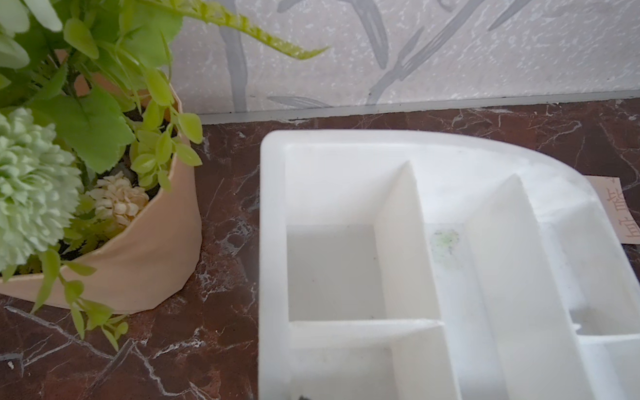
what is distance between the potted plant seen at (137, 255) and the surface at (354, 153)
Round it.

about 17 centimetres

What's the distance between the surface at (231, 229) and the surface at (455, 297)? Round it.

about 29 centimetres

So how far away from us is the potted plant seen at (137, 255) in this picture? Round it.

about 21 centimetres

Please give distance of the surface at (558, 299) from the surface at (55, 235). Round it.

about 21 centimetres

please estimate depth for the surface at (55, 235)
Round it.

about 12 centimetres

how far away is the surface at (455, 297) from the camera in this shot
Round it.

about 17 centimetres

